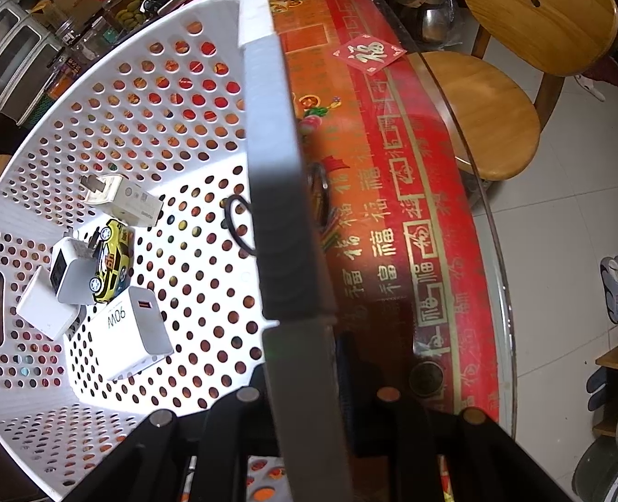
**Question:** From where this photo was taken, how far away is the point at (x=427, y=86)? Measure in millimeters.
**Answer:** 193 millimeters

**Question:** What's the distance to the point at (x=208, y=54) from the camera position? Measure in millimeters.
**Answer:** 117 millimeters

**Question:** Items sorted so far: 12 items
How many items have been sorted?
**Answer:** 12 items have been sorted so far.

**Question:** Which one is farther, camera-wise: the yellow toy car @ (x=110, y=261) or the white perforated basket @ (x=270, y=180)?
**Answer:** the yellow toy car

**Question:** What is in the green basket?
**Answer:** The basket is white, not green.

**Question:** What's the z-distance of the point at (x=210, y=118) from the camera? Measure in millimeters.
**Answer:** 163 millimeters

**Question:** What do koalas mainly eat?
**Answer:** Eucalyptus leaves

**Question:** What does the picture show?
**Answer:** A white perforated basket holding a toy car and several white chargers or adapters sits on a table with a red and gold covering, with wooden seating nearby.

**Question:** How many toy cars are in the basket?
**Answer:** One

